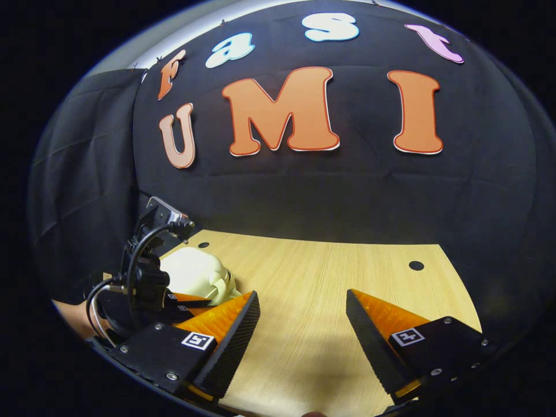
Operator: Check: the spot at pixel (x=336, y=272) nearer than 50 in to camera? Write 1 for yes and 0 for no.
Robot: 1
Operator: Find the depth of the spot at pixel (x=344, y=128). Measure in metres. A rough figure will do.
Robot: 0.45
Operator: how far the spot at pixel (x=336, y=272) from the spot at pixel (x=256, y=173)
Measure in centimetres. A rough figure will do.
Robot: 45
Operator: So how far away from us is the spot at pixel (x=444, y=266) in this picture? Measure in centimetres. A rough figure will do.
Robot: 40
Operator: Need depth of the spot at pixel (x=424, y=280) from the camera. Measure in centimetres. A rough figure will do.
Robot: 38
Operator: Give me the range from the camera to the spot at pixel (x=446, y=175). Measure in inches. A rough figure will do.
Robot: 15
